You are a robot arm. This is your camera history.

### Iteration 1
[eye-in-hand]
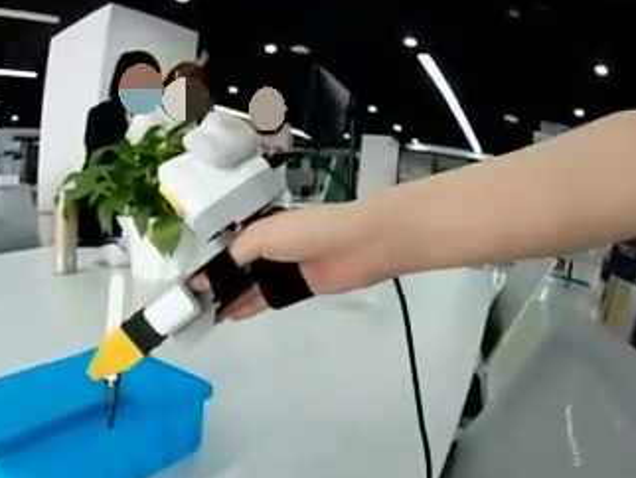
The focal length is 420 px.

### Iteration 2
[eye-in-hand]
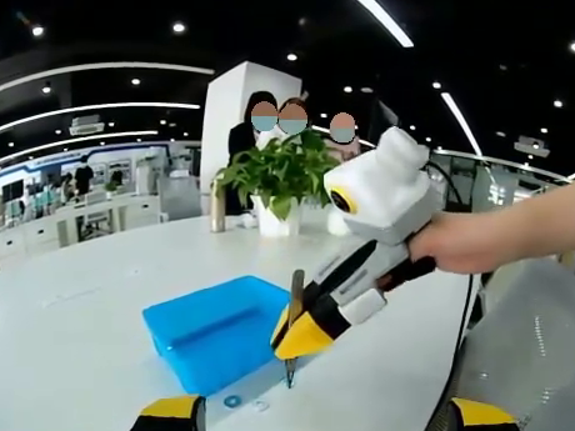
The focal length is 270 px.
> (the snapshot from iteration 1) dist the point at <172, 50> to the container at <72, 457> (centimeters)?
355.4 centimetres
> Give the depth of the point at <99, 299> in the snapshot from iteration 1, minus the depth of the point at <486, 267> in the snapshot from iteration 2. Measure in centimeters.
44.4 centimetres

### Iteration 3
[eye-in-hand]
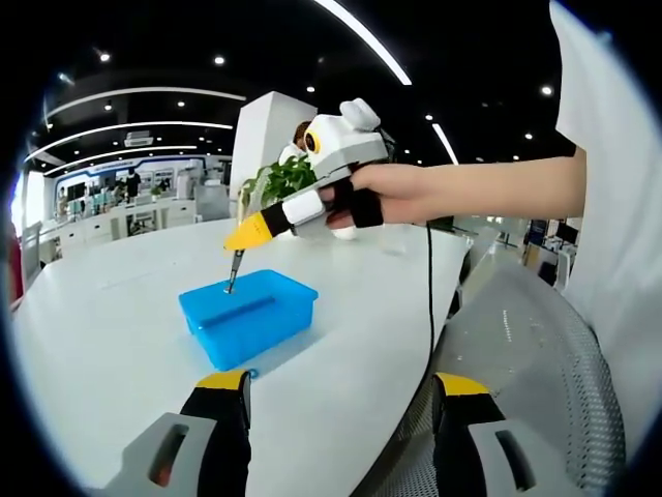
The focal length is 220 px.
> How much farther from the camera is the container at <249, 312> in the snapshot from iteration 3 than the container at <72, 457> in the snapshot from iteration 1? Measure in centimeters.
14.3 centimetres
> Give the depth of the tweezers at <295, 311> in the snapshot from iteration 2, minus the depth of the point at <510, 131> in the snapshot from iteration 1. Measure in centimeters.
-455.9 centimetres
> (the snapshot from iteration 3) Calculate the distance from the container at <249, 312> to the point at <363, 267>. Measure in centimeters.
34.2 centimetres
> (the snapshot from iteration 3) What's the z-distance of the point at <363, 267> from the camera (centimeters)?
58.3 centimetres
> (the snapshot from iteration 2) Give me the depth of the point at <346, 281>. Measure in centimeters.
19.3 centimetres
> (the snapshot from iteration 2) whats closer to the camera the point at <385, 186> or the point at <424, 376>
the point at <385, 186>
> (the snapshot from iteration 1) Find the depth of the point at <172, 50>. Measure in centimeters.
310.6 centimetres
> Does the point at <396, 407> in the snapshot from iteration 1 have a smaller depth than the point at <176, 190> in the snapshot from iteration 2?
yes
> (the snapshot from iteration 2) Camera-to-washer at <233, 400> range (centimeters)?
19.7 centimetres
